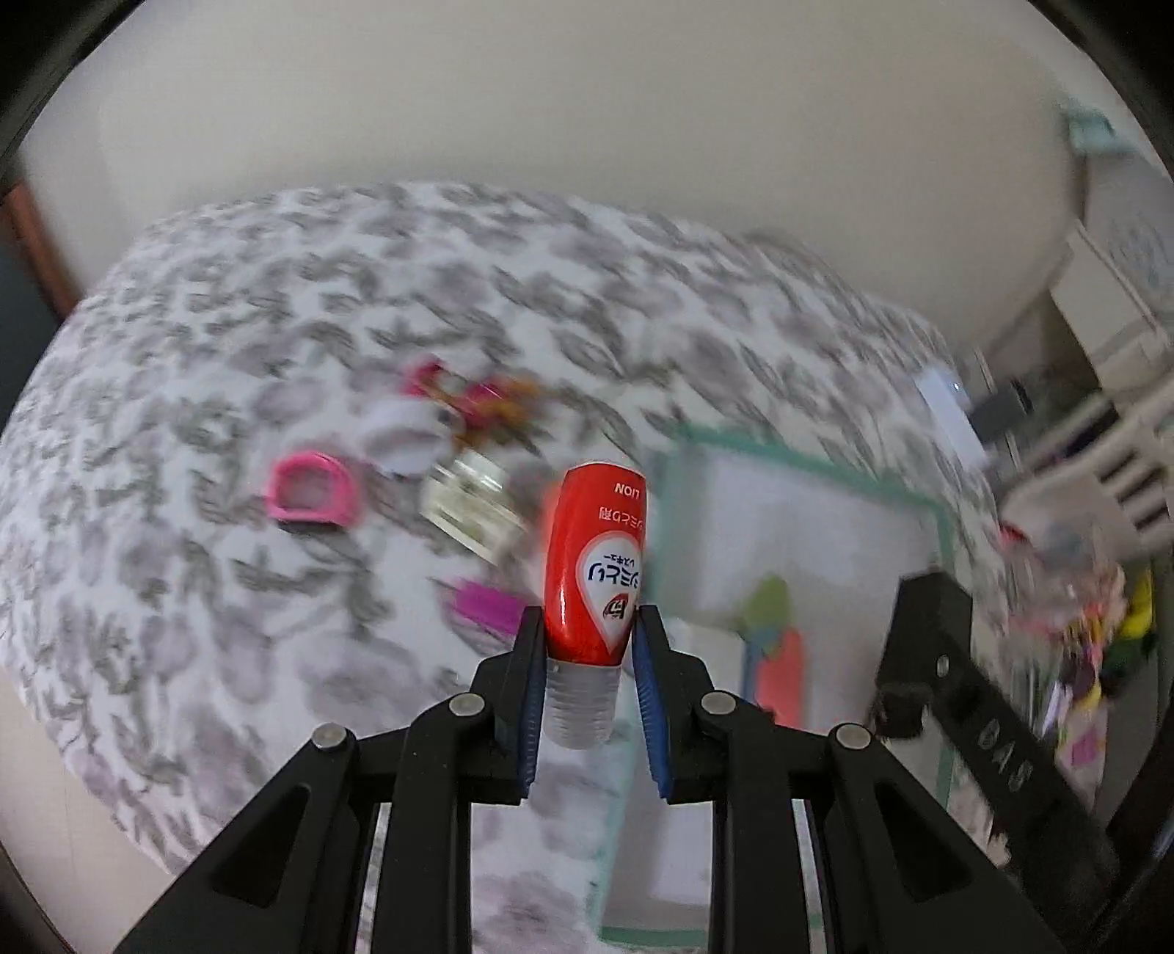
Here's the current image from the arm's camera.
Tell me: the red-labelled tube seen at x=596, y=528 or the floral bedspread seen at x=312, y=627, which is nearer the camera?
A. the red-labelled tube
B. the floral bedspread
A
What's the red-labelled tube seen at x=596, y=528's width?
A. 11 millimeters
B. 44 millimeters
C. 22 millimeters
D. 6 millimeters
C
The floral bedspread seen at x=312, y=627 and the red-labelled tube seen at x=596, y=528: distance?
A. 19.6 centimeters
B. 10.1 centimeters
A
